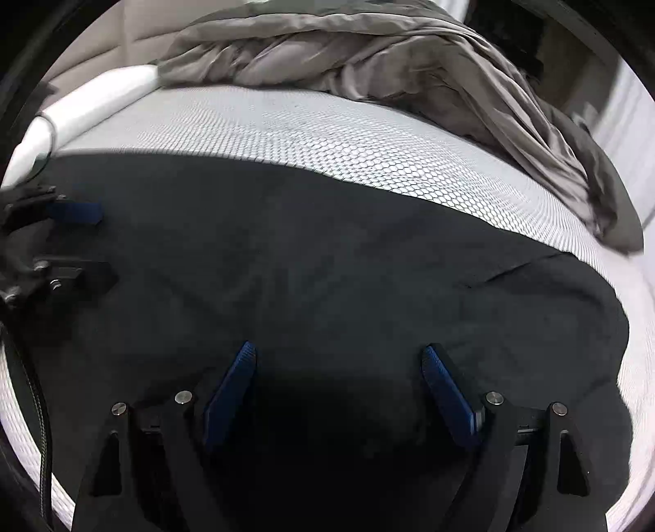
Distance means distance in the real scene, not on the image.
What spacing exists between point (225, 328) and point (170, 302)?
0.037m

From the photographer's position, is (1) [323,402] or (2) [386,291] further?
(2) [386,291]

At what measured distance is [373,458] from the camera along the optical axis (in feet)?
0.265

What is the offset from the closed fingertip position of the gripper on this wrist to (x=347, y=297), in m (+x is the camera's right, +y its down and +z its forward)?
(0.006, -0.026, 0.003)

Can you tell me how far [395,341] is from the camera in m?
0.120

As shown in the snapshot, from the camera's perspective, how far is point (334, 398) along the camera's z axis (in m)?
0.098

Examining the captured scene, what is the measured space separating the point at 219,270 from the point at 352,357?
0.282ft

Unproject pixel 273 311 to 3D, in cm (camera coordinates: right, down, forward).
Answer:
(-3.0, 1.6, 12.1)

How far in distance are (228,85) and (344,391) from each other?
70.9cm

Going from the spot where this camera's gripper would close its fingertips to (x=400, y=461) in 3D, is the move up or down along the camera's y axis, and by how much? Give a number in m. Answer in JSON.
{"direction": "down", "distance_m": 0.039}

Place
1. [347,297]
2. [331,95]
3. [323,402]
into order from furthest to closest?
[331,95]
[347,297]
[323,402]

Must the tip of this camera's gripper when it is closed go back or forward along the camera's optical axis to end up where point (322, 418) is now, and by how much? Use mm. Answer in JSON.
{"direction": "back", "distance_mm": 38}

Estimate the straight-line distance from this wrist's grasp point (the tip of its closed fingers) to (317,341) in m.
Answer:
0.019

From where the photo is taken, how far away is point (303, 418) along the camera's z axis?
90 mm

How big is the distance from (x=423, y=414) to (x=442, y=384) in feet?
0.074

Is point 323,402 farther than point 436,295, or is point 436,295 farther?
point 436,295

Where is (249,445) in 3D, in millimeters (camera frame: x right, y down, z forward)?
(-33, 66, 78)

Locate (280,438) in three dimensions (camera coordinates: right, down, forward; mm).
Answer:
(-21, 64, 83)

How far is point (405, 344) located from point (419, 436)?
0.047m

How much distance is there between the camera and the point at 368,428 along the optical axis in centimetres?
9.0

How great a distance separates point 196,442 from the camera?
0.046m

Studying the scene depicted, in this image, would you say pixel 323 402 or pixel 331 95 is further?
pixel 331 95

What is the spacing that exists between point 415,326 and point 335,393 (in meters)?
0.056

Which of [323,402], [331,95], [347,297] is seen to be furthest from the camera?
[331,95]

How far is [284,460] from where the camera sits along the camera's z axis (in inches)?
3.00

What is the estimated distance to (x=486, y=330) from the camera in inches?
5.19

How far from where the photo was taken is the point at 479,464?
3.7 centimetres
